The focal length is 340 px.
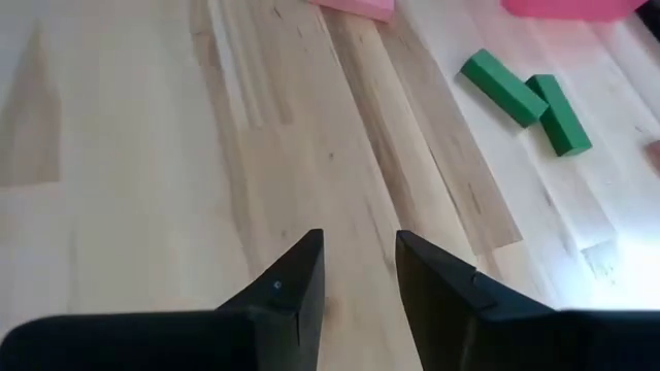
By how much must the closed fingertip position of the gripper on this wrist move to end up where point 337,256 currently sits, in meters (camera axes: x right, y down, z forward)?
(-0.010, 0.023, 0.088)

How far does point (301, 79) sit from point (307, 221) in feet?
0.349

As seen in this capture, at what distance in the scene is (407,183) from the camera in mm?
229

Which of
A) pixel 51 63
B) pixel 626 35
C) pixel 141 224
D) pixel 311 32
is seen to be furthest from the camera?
pixel 626 35

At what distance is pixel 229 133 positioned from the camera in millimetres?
212

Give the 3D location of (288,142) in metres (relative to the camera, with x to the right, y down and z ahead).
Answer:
(-0.032, -0.028, 0.219)

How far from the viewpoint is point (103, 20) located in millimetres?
222

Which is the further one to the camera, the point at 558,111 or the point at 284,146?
the point at 558,111

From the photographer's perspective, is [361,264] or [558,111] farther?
[558,111]

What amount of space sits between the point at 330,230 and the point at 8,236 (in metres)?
0.160

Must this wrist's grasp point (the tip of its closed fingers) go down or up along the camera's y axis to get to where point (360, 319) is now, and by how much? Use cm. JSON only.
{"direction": "down", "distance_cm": 5.6}

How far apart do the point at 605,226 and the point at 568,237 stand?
0.041m

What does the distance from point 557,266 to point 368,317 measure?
14.4 cm

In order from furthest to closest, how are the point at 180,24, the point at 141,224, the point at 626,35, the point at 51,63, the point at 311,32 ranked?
1. the point at 626,35
2. the point at 311,32
3. the point at 180,24
4. the point at 51,63
5. the point at 141,224

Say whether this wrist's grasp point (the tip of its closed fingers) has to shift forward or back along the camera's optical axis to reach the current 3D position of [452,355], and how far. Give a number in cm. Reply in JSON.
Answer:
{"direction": "back", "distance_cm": 4.0}

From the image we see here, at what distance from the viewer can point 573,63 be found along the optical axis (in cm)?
33.7

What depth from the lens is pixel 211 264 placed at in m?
0.178

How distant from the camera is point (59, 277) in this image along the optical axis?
15.9 cm

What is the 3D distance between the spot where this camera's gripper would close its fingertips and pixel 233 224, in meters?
0.106

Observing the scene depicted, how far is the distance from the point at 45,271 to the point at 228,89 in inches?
5.54

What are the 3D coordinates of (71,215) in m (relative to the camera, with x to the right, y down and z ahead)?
(-0.136, 0.016, 0.171)

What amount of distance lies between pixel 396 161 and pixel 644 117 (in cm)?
28.0

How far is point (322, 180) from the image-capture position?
21.4cm

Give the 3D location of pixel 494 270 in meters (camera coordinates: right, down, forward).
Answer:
(0.103, 0.056, 0.219)

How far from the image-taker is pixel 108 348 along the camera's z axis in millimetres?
36

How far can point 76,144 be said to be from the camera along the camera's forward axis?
18.6 cm
